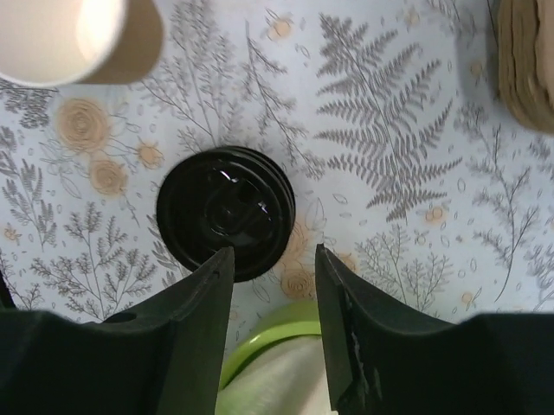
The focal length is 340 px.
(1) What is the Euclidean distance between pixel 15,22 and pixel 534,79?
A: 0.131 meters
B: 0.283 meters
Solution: B: 0.283 meters
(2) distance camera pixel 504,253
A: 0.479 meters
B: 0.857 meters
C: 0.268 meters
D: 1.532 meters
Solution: C: 0.268 meters
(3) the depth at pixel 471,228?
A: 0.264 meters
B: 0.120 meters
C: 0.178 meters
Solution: A: 0.264 meters
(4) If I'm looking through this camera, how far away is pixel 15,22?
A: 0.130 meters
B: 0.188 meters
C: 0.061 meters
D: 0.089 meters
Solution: B: 0.188 meters
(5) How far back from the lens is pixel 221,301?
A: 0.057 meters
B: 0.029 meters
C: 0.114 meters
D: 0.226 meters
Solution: C: 0.114 meters
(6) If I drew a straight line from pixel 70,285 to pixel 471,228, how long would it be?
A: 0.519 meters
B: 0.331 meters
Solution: B: 0.331 meters
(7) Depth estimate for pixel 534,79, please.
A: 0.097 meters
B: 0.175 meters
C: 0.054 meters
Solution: B: 0.175 meters
